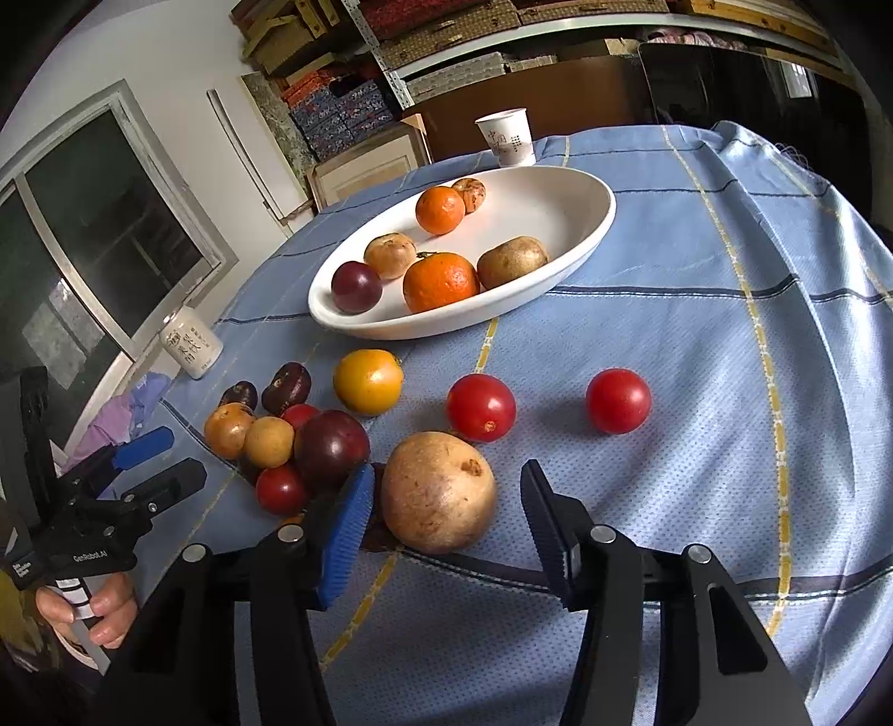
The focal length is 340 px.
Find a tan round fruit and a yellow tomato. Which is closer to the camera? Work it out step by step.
Tan round fruit: pixel (438, 485), depth ~ 11.0 cm
Yellow tomato: pixel (367, 379), depth ~ 17.4 cm
Depths: 11.0 < 17.4
Answer: tan round fruit
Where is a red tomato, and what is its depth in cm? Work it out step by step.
Location: (479, 401)
Opposite edges: (446, 407), (515, 407)
Size in pixels = 515 - 446 = 69 px
Actual size ~ 3.0 cm
Distance = focal length * actual size / size in pixels = 340 * 3.0 / 69 = 14.8 cm
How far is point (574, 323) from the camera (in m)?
0.183
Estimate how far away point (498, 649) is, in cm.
9.4
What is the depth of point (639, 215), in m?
0.230
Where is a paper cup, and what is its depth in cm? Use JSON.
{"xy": [507, 129], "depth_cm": 35.9}
